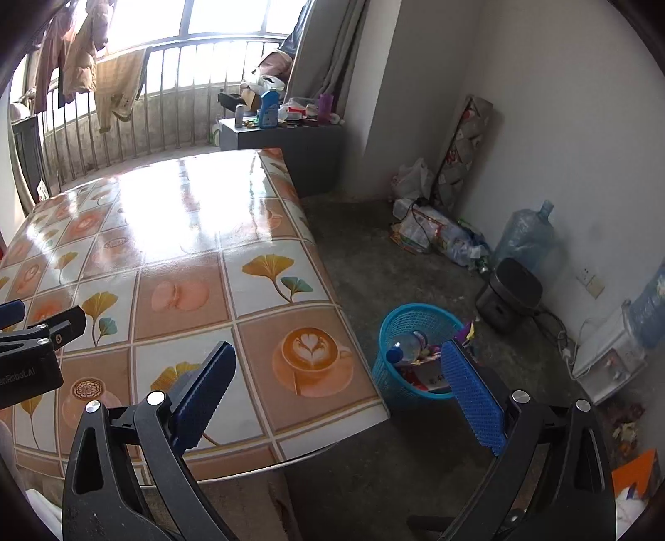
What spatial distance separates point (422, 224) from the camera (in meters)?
1.201

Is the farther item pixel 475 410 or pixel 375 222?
pixel 375 222

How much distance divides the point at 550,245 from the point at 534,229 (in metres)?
0.127

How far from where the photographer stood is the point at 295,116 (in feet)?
3.516

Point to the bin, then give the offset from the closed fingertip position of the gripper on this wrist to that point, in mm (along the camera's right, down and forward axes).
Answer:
[391,385], offset (111, 207, 388)

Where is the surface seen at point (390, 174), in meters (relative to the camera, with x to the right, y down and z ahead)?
(0.295, -0.578, 1.403)

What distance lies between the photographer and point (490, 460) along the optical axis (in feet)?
1.672

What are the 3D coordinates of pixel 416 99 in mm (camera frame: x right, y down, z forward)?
(413, -944, 1110)

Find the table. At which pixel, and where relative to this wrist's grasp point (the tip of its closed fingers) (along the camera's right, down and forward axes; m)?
(266, 429), offset (-0.049, 0.065, 0.012)

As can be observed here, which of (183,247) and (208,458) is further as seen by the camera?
(183,247)

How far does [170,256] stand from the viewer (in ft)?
0.783

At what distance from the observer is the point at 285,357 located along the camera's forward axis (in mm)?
184

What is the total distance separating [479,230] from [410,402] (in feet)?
4.043

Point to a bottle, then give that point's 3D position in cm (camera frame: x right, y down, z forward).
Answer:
(405,348), at (13.2, 14.8, 48.7)

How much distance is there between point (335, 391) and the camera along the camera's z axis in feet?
0.568

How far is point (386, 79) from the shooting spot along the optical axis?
3.181 feet

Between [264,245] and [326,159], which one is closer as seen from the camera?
[264,245]

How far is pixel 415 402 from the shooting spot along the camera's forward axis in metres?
0.509

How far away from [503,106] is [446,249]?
914 mm

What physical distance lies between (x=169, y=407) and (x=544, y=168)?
150.5cm
